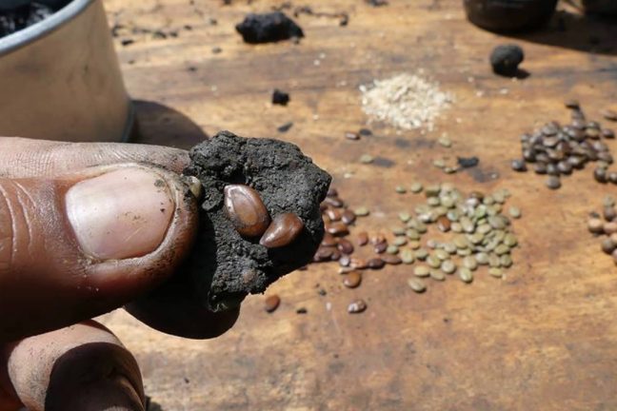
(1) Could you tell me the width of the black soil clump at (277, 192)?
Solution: 0.026 metres
